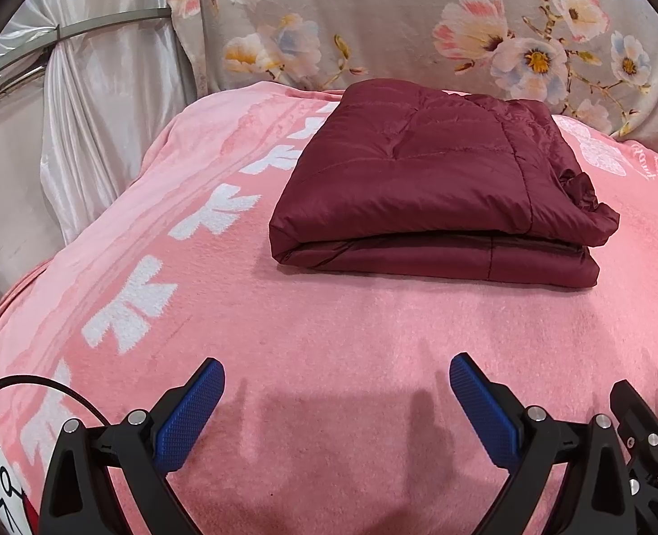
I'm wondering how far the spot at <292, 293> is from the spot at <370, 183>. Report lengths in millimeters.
92 mm

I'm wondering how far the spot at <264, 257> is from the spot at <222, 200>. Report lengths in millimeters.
147 mm

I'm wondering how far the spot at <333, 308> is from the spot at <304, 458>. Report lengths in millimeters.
97 mm

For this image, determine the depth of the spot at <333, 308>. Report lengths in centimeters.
18.2 cm

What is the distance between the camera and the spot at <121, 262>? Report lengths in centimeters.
26.6 cm

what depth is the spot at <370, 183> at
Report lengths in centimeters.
16.3 cm

